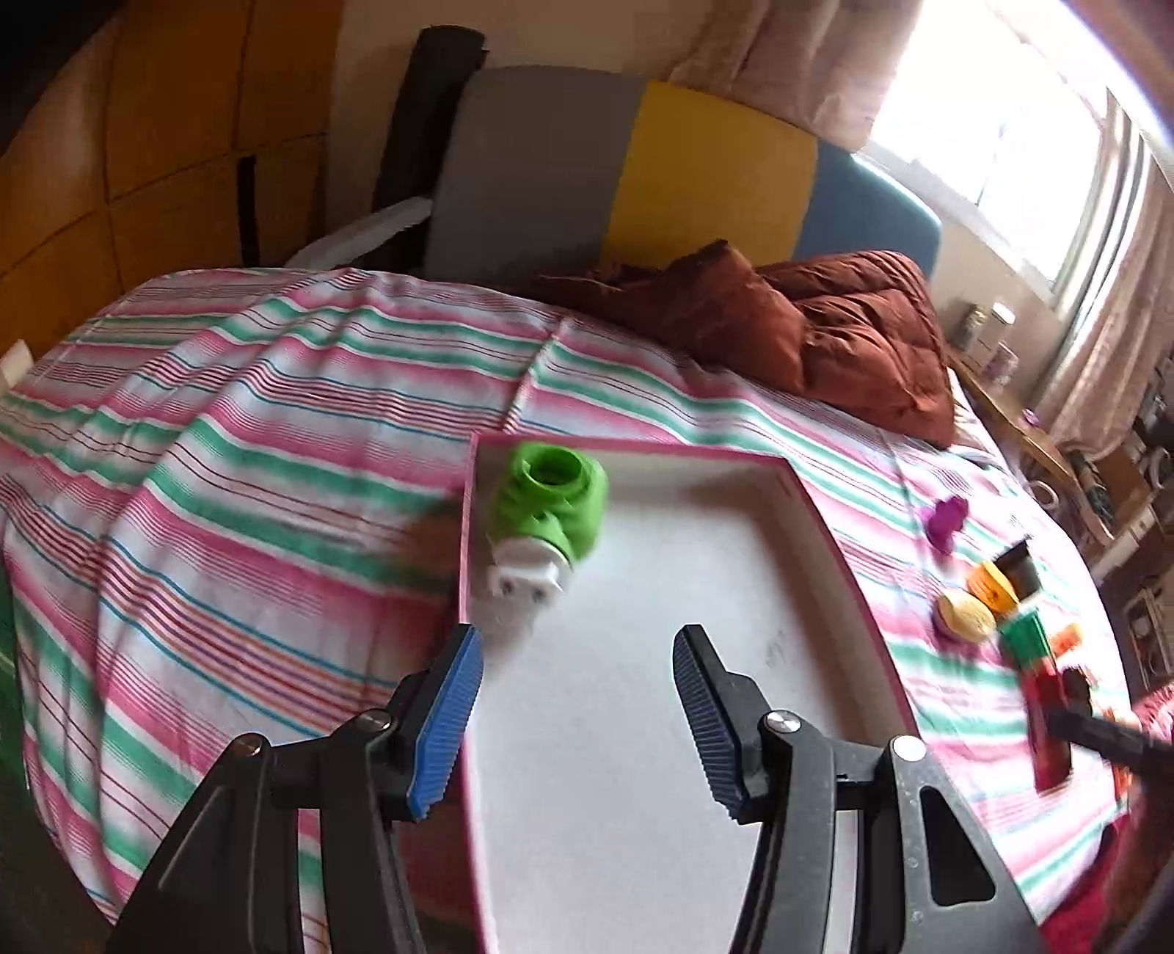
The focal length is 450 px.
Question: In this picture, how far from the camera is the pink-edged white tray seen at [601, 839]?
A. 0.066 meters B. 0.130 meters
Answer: B

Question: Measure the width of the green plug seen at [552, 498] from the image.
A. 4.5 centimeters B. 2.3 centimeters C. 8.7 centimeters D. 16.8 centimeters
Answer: A

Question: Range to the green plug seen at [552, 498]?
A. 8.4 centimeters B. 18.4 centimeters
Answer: B

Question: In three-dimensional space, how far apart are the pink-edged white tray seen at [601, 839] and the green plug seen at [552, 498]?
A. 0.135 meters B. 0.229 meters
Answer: A

